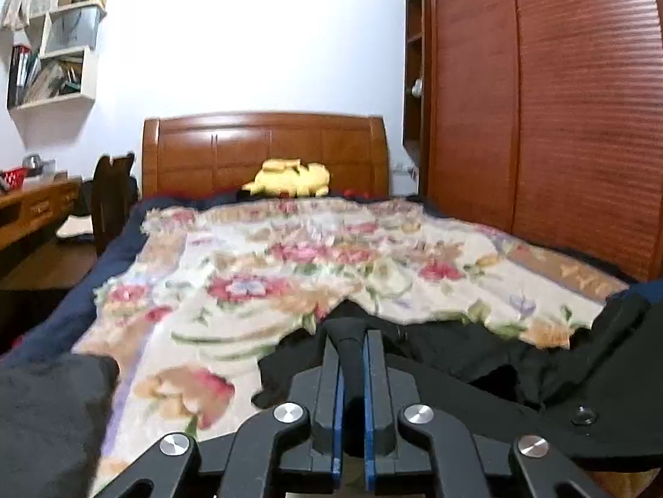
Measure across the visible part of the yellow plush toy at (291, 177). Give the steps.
Actual size ≈ 38.1 cm
Edges: (255, 176), (329, 179)
Apparent size = √((329 − 255)² + (179 − 176)²) = 74 px
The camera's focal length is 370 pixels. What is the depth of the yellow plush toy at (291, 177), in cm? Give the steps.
Distance = focal length × actual size / apparent size = 370 × 38.1 / 74 = 190.5 cm
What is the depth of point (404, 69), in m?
2.192
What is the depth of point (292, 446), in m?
0.071
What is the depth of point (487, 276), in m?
0.960
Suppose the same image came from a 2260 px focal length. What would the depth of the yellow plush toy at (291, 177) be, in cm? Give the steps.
Distance = focal length × actual size / apparent size = 2260 × 38.1 / 74 = 1163.6 cm
